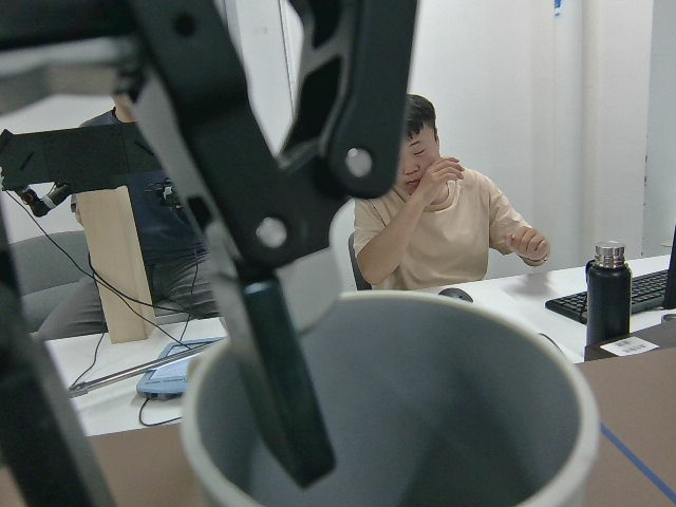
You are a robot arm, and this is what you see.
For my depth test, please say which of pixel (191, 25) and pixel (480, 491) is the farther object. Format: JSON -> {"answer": "pixel (480, 491)"}
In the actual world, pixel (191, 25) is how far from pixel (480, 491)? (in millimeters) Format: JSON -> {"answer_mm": 132}
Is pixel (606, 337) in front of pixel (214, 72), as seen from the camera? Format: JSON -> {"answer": false}
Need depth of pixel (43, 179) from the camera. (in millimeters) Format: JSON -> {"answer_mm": 1164}
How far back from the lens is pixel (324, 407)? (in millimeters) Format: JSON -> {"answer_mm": 137}
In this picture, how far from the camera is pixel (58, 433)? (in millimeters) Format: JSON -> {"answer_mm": 94}
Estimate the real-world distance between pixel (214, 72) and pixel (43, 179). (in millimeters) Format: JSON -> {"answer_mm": 1289}
